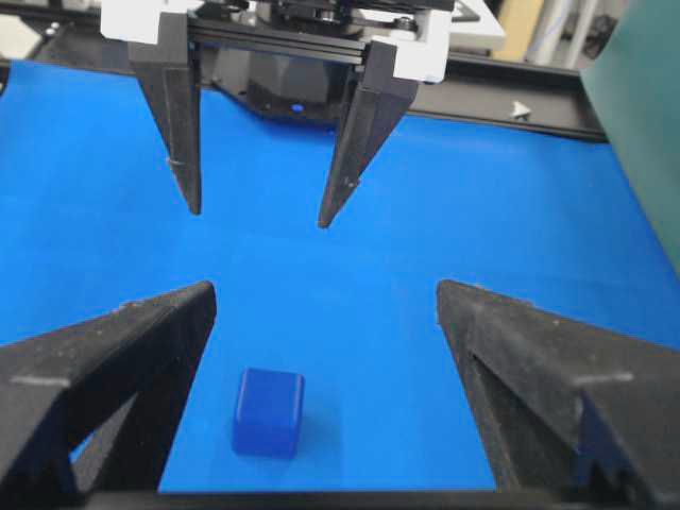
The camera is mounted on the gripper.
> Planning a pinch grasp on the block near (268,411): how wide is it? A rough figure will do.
4 cm
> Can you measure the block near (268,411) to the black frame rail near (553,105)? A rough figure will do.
62 cm
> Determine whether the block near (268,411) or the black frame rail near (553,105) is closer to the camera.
the block
